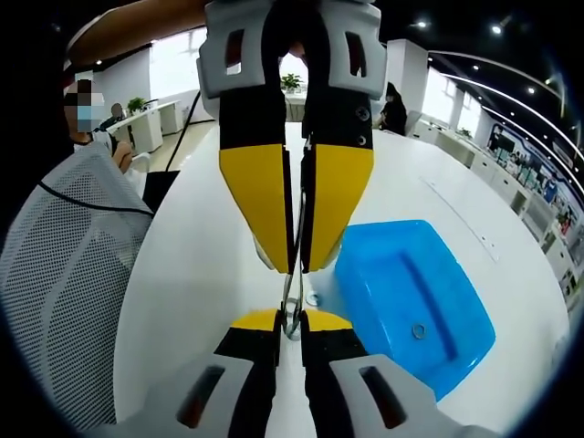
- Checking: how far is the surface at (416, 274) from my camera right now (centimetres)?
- Approximately 19.1 cm
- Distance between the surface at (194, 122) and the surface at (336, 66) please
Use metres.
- Approximately 4.786 m
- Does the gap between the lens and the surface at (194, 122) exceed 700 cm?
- No
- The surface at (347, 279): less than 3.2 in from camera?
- No
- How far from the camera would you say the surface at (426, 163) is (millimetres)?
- Approximately 523 mm
